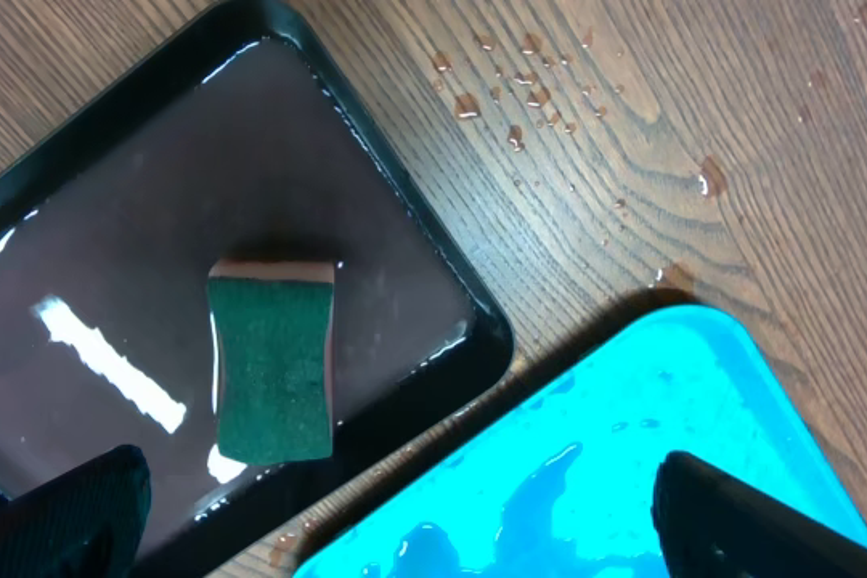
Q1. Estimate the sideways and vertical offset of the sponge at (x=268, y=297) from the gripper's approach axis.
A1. Shift 5.6 centimeters left and 2.8 centimeters down.

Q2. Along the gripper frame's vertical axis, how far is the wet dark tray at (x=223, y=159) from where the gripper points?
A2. Looks like 2.2 centimeters up.

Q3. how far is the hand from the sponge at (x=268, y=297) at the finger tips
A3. It's 14.1 centimeters.

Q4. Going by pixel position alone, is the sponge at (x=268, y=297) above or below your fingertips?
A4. The sponge at (x=268, y=297) appears above the fingertips in the camera image.

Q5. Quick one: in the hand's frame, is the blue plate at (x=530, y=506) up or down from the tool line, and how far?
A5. It's 17.5 centimeters down.

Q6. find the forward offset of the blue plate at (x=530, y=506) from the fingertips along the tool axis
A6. That'd be 14.7 centimeters.

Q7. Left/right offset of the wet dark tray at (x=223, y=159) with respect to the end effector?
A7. Looks like 7.9 centimeters left.

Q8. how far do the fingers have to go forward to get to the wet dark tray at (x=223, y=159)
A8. 16.4 centimeters from the fingertips.

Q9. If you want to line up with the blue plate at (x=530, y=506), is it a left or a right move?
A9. right

